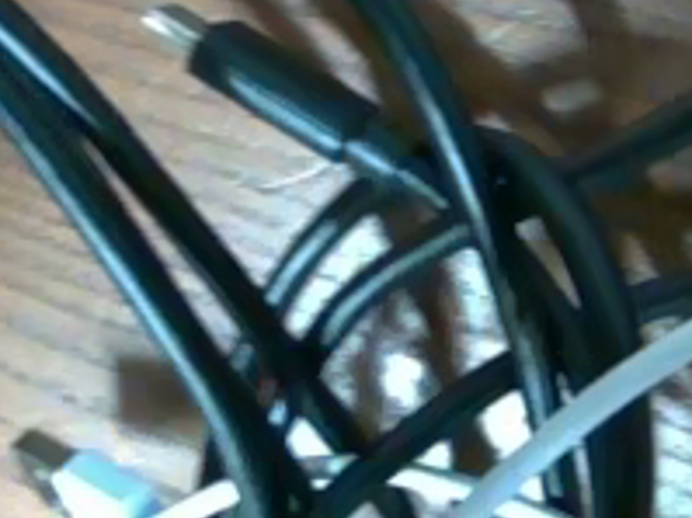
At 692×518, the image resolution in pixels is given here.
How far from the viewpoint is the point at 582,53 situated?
0.420 feet

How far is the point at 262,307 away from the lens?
0.431 ft

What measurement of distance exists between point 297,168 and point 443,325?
27 millimetres

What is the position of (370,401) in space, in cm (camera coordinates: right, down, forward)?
(0.3, 1.9, 14.7)

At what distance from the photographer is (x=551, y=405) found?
0.391ft

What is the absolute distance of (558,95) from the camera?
13.0 cm

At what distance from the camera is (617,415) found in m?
0.11

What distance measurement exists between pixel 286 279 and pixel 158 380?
0.03 metres

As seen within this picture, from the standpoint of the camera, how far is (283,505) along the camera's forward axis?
12.5 cm

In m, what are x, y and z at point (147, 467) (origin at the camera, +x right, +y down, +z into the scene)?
(-0.029, 0.031, 0.164)

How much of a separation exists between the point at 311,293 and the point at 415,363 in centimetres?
1.6

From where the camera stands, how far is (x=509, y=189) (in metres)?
0.12

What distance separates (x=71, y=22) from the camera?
0.15 meters

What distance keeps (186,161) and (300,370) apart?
35mm

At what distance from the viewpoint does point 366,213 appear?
0.14 metres

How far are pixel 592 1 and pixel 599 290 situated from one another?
34 mm

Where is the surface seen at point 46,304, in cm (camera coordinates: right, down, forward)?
(-4.4, 0.7, 16.4)
